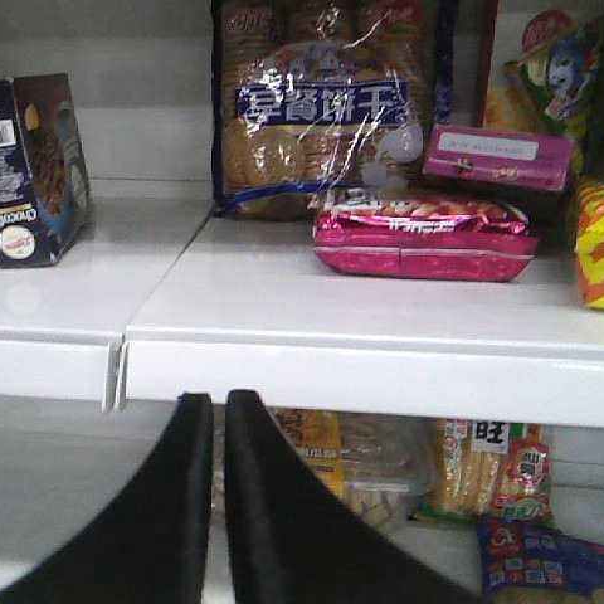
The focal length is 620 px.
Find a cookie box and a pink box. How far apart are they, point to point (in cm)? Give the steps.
Cookie box: at (15, 122), depth ≈ 39.5 cm
Pink box: at (464, 154), depth ≈ 41.1 cm
Gap in the image plane ≈ 29.1 cm
Depth gap = 41.1 − 39.5 = 1.6 cm
Total distance = √(gap in the image plane² + depth gap²) = √(29.1² + 1.6²) = 29.1 cm
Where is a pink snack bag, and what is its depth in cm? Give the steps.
Position in the image: (420, 233)
Edges: (315, 228), (536, 239)
Apparent size = √((536 − 315)² + (239 − 228)²) = 221 px
True size ≈ 12.0 cm
Depth = focal length × true size ÷ apparent size = 620 × 12.0 ÷ 221 = 33.7 cm
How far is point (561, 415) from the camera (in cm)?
27.7
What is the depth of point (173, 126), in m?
0.62
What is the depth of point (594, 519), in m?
0.62
